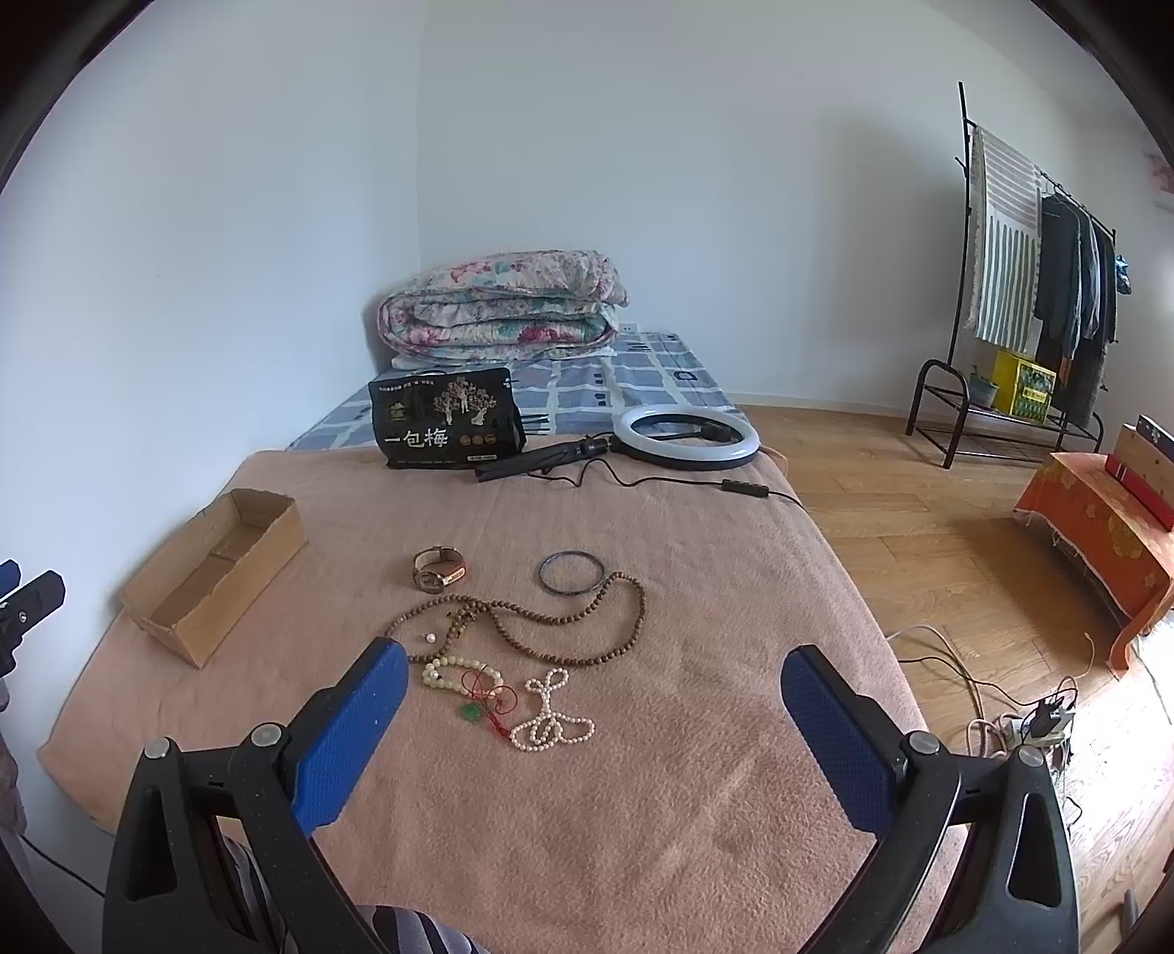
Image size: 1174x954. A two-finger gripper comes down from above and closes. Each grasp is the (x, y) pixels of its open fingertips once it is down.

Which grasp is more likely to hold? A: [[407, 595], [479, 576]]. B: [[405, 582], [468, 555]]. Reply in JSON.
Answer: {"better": "B", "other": "slips"}

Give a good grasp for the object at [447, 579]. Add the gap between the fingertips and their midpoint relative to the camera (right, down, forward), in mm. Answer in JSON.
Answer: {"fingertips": [[404, 579], [473, 561]], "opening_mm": 80, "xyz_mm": [-167, 65, 478]}

